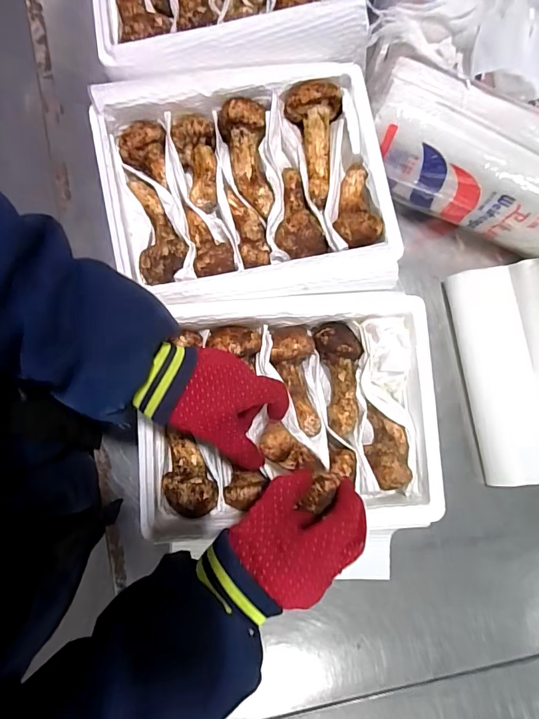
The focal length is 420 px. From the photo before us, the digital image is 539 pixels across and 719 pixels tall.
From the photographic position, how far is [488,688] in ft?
1.657

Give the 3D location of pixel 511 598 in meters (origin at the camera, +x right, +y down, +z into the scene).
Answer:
(0.294, 0.290, 0.514)

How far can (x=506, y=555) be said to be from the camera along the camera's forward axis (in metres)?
0.520

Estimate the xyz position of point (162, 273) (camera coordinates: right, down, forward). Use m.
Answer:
(-0.111, -0.089, 0.437)

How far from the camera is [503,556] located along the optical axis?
52.0 centimetres

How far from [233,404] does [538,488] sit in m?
0.422

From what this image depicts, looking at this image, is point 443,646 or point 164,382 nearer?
point 164,382

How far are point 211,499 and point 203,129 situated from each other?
0.391 m

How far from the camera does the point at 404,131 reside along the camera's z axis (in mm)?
460

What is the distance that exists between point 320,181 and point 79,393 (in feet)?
1.066

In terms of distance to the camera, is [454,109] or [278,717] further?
[278,717]

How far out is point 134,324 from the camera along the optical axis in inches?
12.18

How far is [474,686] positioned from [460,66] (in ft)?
2.329

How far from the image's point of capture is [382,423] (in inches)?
17.47

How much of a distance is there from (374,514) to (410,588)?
0.185m

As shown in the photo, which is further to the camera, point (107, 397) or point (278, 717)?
point (278, 717)

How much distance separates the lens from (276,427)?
39.2 cm

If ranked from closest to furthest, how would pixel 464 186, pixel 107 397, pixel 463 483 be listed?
pixel 107 397 < pixel 464 186 < pixel 463 483

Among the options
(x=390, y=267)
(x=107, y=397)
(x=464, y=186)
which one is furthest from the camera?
(x=464, y=186)

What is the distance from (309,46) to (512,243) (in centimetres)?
33.5

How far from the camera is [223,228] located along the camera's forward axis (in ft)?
1.548

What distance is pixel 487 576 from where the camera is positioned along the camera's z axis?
516mm

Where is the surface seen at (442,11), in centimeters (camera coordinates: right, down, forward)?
(17.8, -35.8, 43.4)
